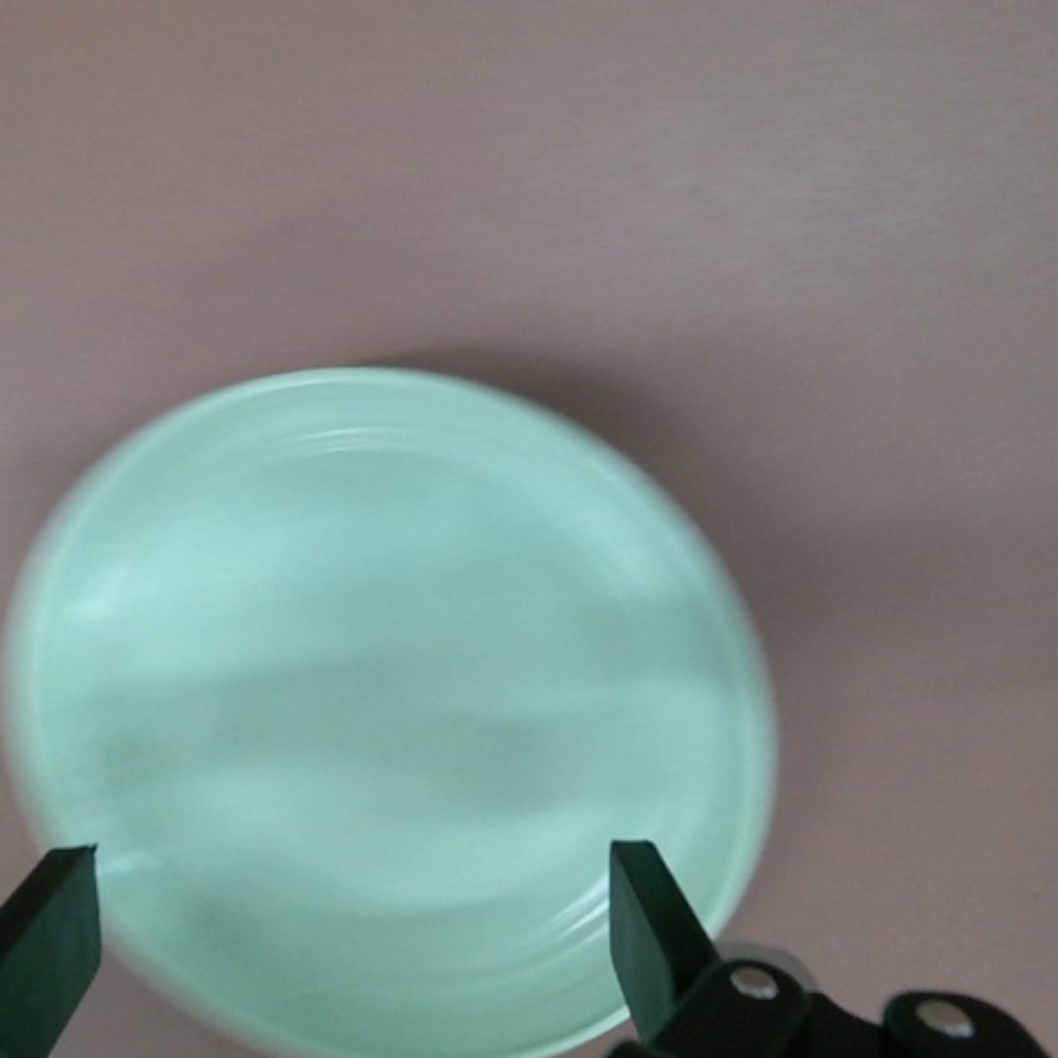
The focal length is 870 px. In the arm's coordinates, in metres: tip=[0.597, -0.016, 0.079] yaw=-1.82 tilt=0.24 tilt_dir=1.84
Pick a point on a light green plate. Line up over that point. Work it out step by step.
Light green plate: at (368, 644)
Spot straight below the gripper: (427, 693)
Error right in the picture ≈ -0.017 m
Error up in the picture ≈ 0.013 m
Picture right, in the arm's axes = (cos(yaw), sin(yaw)) = (cos(-1.82), sin(-1.82)) = (-0.247, -0.969)
Picture up, in the arm's axes = (-sin(yaw), cos(yaw)) = (0.969, -0.247)
Move = error right × picture right + error up × picture up = -0.017 × (-0.247, -0.969) + 0.013 × (0.969, -0.247) = (0.017, 0.013) m
Target = tip + move = (0.597, -0.016) + (0.017, 0.013) = (0.614, -0.003) m
Length of the move = √(0.017² + 0.013²) = 0.021 m
Lined up before the move (within 0.02 m)? 0.021 ≥ 0.02, so no
